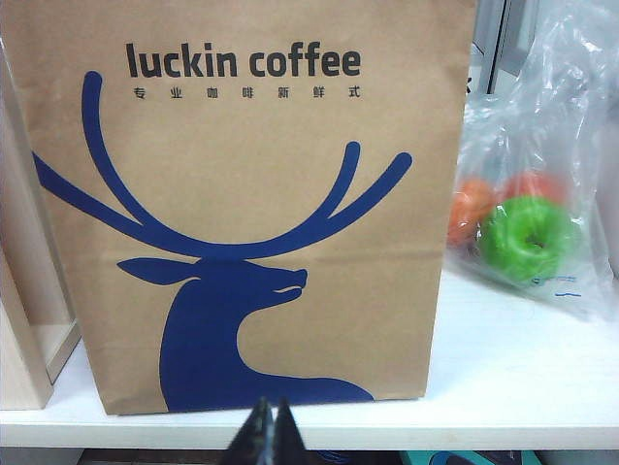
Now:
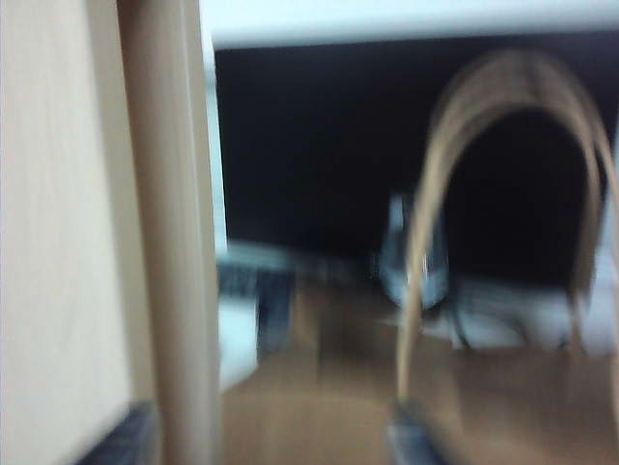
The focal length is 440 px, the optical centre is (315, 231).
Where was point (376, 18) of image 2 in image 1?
out of view
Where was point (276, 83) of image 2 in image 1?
out of view
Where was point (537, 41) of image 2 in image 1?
out of view
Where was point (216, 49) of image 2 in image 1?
out of view
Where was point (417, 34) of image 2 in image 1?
out of view
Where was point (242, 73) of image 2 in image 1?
out of view
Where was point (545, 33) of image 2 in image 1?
out of view
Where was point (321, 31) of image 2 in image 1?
out of view
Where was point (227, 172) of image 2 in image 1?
out of view
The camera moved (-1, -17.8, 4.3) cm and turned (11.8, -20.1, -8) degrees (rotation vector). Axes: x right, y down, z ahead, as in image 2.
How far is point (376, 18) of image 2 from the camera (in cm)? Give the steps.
Same point in image 1: out of view, so can't triangulate
Estimated depth ≈ 67.2 cm
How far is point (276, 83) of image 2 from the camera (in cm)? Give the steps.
Same point in image 1: out of view, so can't triangulate
Estimated depth ≈ 66.3 cm
